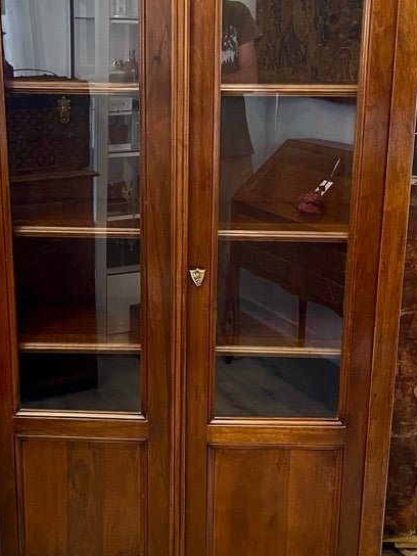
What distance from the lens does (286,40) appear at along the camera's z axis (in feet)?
5.31

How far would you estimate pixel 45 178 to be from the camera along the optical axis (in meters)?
1.70

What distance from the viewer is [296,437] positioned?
181cm

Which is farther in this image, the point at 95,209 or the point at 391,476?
the point at 391,476

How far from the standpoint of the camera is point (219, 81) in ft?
5.20

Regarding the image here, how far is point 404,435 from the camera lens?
2327 millimetres

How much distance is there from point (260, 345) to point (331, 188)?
0.40 metres

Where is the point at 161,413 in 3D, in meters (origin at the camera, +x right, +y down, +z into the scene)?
(-0.11, 0.32, 1.79)

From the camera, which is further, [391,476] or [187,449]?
[391,476]

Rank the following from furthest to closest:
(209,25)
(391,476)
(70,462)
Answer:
(391,476) → (70,462) → (209,25)

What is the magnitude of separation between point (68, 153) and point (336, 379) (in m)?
0.81

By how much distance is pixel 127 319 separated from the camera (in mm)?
1773

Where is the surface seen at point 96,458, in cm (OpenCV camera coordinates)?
(-27, 43, 184)

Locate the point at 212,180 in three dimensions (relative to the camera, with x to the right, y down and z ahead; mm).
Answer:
(7, -211, 1628)

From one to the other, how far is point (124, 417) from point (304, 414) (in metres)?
0.42

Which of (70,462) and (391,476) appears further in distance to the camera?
(391,476)

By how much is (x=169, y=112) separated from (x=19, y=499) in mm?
1002

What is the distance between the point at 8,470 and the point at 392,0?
1365mm

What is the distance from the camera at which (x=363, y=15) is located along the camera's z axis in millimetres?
1545

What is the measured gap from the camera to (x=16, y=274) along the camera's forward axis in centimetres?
171

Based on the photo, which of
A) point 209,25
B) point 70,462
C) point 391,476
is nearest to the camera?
point 209,25

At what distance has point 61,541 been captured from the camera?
1891 mm

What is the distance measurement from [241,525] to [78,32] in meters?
1.22
